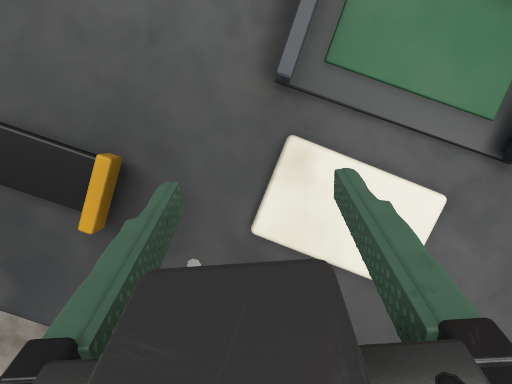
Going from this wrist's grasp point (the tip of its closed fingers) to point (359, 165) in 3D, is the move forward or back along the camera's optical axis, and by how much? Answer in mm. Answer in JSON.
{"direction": "forward", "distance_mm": 29}

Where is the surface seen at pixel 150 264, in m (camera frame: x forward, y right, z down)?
(0.118, -0.039, 0.027)

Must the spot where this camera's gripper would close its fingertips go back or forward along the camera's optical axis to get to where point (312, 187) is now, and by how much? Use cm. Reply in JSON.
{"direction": "forward", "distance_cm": 3.2}

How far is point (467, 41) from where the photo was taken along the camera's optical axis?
0.185 m

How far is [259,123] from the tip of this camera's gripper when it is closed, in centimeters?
5.5

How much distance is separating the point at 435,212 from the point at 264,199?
0.109m

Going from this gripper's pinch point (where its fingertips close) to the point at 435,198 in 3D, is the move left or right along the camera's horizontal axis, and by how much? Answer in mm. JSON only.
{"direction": "right", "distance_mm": 112}

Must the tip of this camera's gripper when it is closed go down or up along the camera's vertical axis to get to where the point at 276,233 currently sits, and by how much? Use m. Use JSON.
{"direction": "down", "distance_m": 0.028}

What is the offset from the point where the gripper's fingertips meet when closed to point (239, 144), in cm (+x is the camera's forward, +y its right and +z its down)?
(3.8, -1.2, -3.0)

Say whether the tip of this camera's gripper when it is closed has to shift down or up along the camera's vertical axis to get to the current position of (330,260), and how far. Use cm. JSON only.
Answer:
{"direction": "down", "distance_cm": 4.7}

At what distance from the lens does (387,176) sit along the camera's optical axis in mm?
199

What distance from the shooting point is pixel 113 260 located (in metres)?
0.107

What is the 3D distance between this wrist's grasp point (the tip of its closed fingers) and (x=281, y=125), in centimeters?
5.6

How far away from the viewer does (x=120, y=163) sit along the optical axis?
20.0 cm

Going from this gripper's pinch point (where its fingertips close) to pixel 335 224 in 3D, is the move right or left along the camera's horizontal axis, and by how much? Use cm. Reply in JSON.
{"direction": "right", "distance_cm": 5.1}

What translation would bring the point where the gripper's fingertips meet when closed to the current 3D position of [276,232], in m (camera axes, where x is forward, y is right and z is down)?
(0.038, 0.013, 0.028)

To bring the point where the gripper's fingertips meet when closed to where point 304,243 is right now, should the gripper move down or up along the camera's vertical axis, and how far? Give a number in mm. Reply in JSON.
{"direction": "down", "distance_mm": 35}

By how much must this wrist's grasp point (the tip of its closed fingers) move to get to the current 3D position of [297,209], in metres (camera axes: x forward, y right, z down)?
(0.035, 0.026, 0.013)

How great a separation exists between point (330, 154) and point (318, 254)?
6.6 centimetres

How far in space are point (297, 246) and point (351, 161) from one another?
0.065 meters
